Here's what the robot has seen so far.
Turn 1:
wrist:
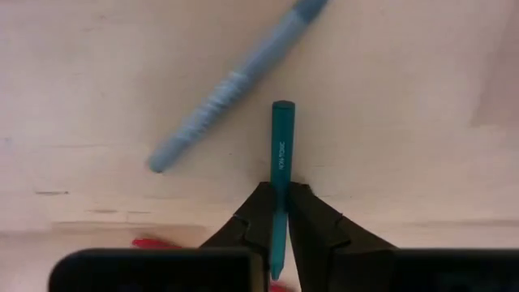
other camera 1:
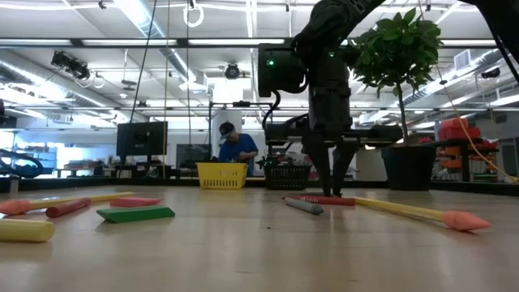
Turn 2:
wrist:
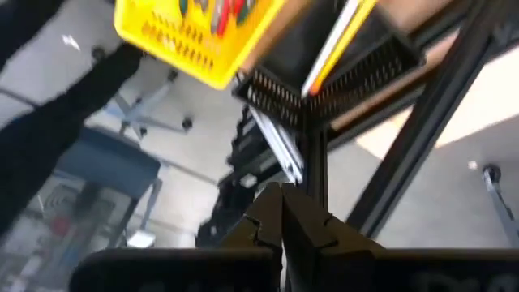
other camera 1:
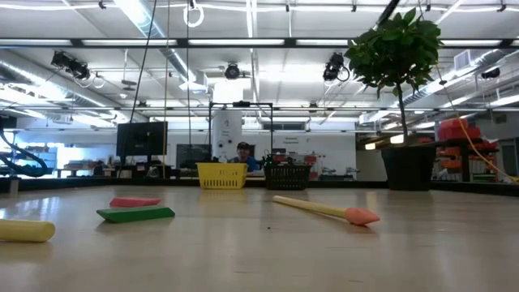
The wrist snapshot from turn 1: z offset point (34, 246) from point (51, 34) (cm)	4.1
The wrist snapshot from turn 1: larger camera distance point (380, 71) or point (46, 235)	point (46, 235)
